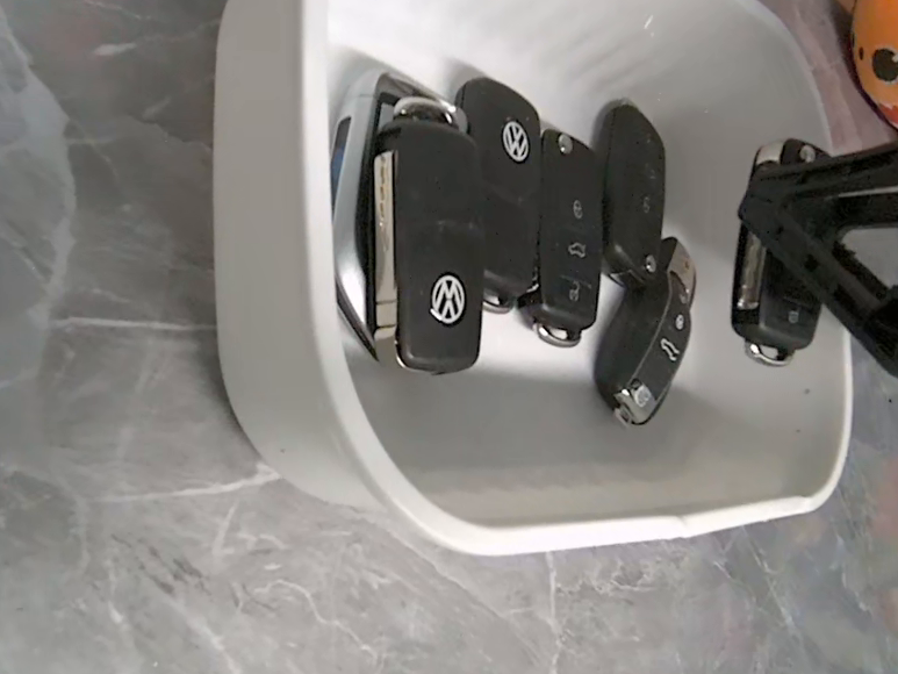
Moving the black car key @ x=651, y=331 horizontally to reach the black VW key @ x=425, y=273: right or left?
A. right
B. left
B. left
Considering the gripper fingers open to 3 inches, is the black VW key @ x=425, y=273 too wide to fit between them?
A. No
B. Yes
A. No
